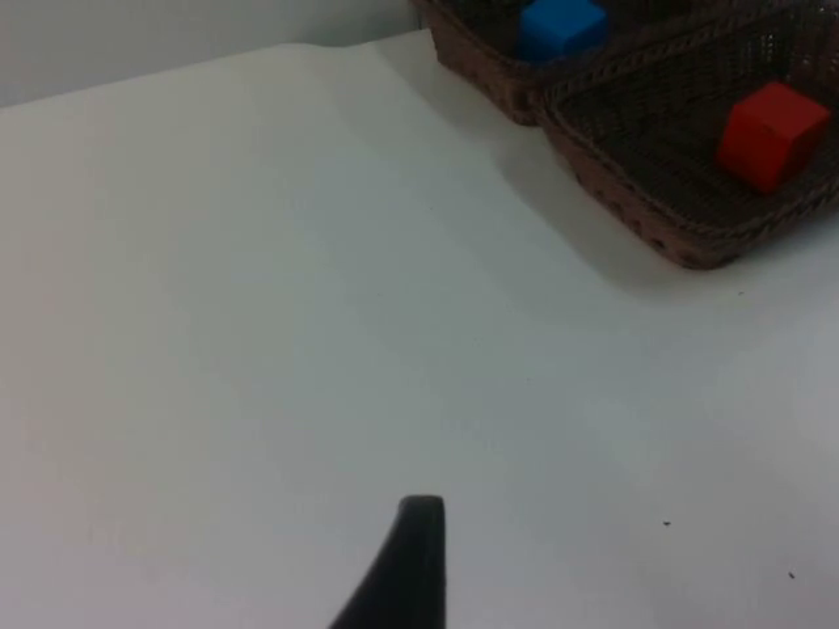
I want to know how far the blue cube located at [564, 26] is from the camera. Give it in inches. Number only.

24.8

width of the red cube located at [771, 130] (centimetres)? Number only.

6.3

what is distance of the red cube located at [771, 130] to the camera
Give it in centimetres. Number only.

54.6

